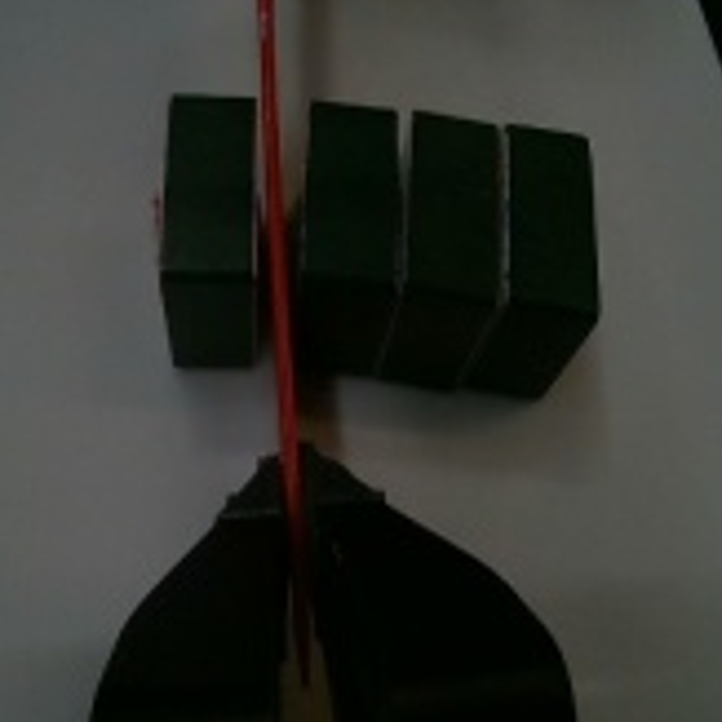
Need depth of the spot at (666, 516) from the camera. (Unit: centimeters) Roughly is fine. 18cm.
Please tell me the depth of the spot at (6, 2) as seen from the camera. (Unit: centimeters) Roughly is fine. 19cm.
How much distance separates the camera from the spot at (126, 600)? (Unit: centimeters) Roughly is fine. 15cm.
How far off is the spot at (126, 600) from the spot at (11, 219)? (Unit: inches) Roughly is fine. 3in.
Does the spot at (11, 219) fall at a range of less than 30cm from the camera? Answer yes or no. Yes.
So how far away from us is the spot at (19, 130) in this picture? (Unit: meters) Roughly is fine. 0.18m.
